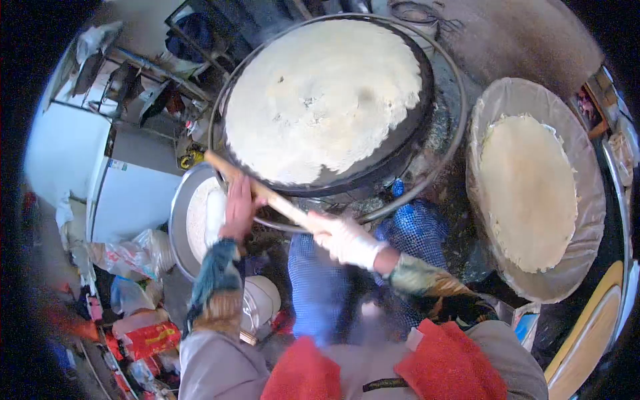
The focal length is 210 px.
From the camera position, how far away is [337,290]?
459 millimetres

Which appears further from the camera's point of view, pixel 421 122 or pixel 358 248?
pixel 421 122

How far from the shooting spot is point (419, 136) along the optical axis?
1.295 feet

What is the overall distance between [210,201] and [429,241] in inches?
32.87

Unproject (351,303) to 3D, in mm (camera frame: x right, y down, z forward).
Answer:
(39, 203, 431)

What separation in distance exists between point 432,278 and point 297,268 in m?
0.360

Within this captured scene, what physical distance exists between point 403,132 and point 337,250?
280 mm

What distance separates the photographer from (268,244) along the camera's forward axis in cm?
83.2

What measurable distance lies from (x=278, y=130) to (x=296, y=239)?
29.9cm

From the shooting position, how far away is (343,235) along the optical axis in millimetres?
350

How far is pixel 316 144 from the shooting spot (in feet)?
1.451

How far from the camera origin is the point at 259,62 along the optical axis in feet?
1.714

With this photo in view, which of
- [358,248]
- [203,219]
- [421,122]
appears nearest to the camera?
[358,248]

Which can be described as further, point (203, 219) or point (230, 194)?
point (203, 219)

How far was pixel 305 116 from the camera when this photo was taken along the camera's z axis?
456 millimetres

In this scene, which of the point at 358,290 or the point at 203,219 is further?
the point at 203,219

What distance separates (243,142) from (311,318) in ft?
1.646

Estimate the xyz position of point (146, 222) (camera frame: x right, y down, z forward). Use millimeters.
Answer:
(-1307, 68, 975)

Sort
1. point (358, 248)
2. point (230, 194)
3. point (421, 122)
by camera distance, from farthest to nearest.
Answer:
point (230, 194) → point (421, 122) → point (358, 248)

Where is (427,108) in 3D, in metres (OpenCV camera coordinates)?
(0.210, -0.234, 0.385)

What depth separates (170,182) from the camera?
3.413ft

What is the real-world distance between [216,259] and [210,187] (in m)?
0.635

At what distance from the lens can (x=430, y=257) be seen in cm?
38.7
